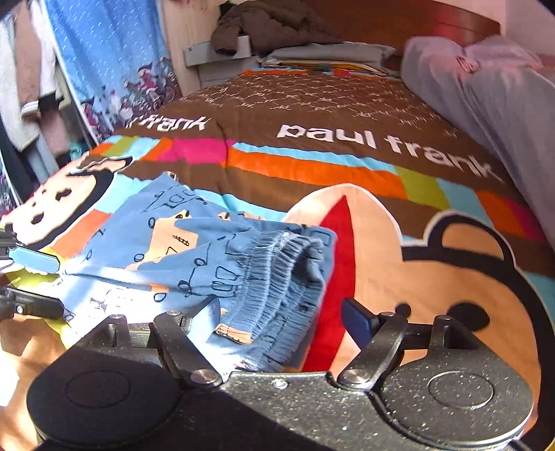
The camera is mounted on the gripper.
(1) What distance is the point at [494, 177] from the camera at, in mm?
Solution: Approximately 315 millimetres.
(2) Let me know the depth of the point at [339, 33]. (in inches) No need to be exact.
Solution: 47 inches, roughly.
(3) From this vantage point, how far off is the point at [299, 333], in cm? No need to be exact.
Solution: Roughly 16 centimetres from the viewpoint.
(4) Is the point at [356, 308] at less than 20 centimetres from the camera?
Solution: yes
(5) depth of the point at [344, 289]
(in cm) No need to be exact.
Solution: About 20 centimetres.
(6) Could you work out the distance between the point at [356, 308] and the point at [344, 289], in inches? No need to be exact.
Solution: I get 4 inches.
